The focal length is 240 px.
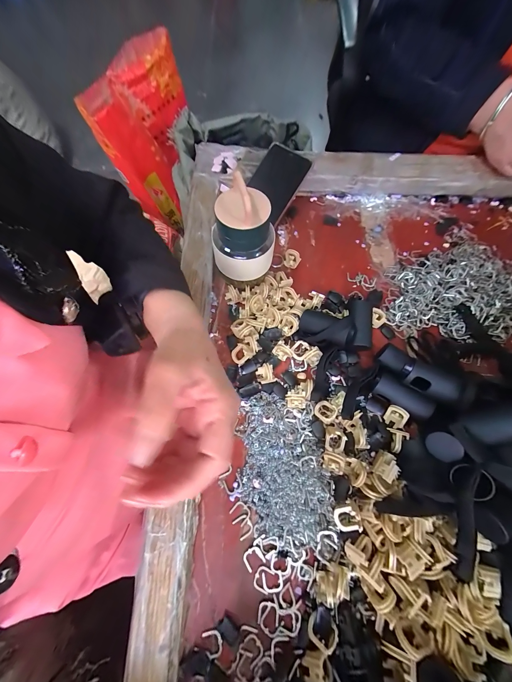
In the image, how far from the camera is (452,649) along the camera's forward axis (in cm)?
18.8

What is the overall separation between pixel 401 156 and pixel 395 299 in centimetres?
25.5

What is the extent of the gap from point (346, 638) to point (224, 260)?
38.0cm

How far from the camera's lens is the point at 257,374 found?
303 millimetres

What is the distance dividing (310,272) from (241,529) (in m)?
0.34

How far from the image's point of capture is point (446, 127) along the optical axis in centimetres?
48.0

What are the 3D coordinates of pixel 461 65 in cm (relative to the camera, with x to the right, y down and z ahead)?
(27.7, -37.1, 32.7)

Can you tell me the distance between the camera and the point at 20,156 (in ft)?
0.59

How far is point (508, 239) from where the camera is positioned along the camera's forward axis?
15.20 inches

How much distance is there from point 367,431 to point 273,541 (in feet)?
0.50

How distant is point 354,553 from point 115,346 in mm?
284

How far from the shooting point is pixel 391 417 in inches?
11.31

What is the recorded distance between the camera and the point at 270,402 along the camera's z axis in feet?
0.96

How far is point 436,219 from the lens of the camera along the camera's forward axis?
15.80 inches

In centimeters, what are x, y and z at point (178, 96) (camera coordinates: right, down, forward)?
(-24.0, -75.6, 74.9)

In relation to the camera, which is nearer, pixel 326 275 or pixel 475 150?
pixel 326 275

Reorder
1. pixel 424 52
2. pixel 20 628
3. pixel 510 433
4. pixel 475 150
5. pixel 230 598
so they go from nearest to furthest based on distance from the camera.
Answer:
1. pixel 510 433
2. pixel 230 598
3. pixel 20 628
4. pixel 424 52
5. pixel 475 150

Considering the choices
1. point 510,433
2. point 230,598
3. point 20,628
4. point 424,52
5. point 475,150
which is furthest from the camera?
point 475,150

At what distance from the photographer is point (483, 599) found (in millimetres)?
207

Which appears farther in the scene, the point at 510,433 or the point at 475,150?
the point at 475,150

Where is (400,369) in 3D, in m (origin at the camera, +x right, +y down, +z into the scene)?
(0.169, 0.033, 0.284)

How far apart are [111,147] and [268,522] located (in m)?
0.87

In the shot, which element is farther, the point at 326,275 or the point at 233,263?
the point at 326,275
